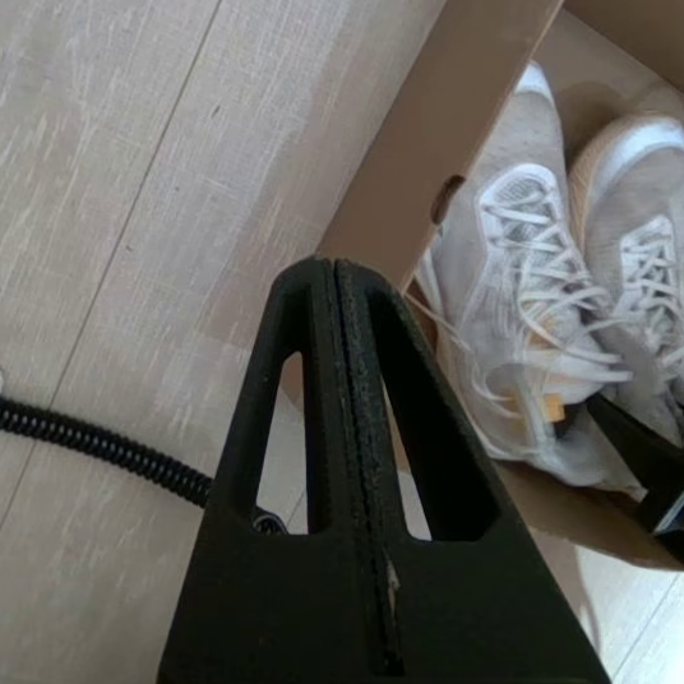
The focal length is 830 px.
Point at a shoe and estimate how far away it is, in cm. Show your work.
Pixel: (517, 300)
Endpoints: (430, 311), (586, 269)
Apparent size = √((586 − 430)² + (311 − 269)²) = 162 px
Actual size ≈ 10.2 cm
Distance = focal length × actual size / apparent size = 830 × 10.2 / 162 = 52.3 cm
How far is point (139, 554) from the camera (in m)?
0.62
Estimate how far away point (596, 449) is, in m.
0.54
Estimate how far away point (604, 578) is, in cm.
77.1
